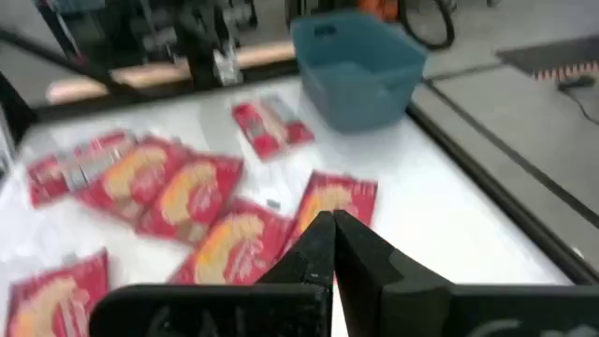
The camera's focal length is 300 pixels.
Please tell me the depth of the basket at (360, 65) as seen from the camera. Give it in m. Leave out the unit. 0.692
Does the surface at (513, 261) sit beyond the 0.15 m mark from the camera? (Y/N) Y.
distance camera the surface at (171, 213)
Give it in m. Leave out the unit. 0.425
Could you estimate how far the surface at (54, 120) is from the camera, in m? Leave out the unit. 0.602
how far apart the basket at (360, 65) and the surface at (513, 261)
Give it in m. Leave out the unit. 0.493
